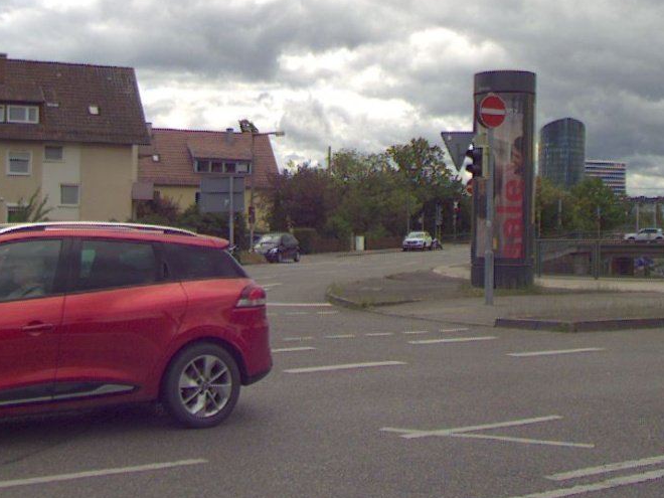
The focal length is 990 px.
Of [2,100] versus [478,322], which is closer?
[478,322]

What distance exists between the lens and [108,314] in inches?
272

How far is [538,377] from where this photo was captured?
965 centimetres

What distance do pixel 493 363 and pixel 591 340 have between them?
9.55ft

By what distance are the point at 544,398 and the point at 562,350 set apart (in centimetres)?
369

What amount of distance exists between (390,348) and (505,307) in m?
4.92

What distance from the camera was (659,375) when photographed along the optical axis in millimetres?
10050

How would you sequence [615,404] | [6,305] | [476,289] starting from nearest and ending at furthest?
[6,305], [615,404], [476,289]

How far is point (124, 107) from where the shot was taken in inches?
2228

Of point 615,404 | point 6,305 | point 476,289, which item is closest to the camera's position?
point 6,305

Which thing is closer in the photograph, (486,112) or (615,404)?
(615,404)

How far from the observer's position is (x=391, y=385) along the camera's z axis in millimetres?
9045

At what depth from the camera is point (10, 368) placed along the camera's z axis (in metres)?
6.49

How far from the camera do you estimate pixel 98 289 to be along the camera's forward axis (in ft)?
23.9

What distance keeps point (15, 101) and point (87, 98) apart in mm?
4362

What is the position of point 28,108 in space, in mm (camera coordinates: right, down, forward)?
(-16762, -7481, 53567)

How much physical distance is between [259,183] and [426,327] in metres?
59.3

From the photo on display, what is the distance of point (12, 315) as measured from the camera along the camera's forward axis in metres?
6.59

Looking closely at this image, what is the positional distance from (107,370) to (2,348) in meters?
0.77

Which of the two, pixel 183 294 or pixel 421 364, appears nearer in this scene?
pixel 183 294

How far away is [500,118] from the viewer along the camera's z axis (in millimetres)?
22626

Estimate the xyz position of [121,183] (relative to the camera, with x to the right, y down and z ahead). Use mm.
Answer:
(-11911, -3565, 55194)

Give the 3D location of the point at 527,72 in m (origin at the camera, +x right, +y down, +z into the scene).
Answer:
(4.45, -3.89, 22.84)
